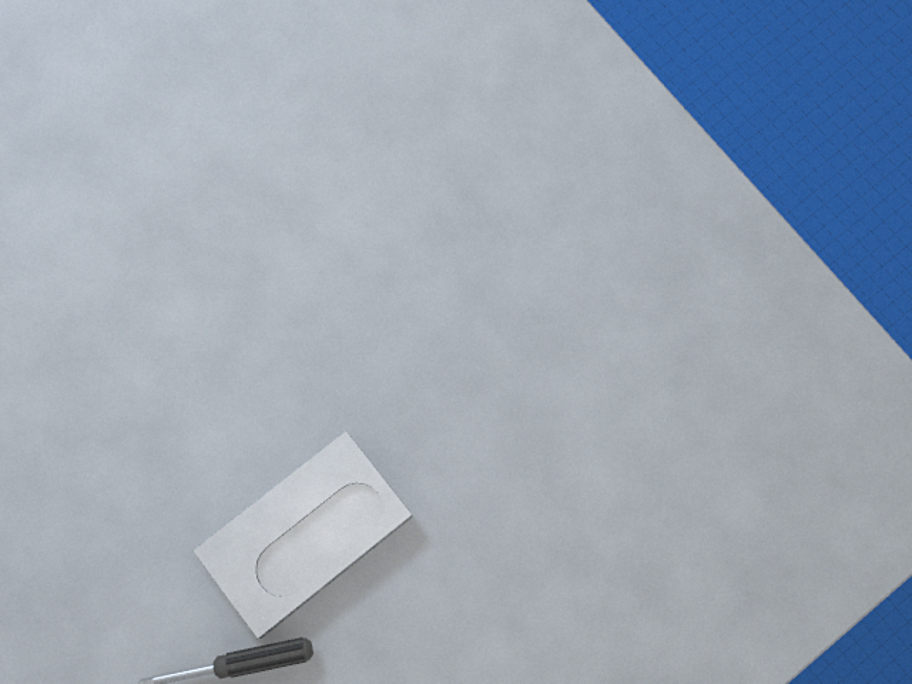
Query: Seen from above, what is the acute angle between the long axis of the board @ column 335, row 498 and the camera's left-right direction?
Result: 39°
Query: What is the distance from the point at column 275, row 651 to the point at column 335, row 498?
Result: 4.5 in
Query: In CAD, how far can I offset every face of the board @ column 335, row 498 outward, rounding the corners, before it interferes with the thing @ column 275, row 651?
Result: 0.2 in
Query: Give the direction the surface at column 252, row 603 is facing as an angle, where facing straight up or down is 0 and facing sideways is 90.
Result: 0°
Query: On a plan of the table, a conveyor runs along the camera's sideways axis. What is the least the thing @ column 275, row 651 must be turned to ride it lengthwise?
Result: 11°
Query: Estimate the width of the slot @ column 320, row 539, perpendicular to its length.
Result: 1.5 in
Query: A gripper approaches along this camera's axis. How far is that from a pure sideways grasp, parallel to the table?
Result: 78°
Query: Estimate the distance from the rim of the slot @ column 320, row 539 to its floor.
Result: 0.2 in
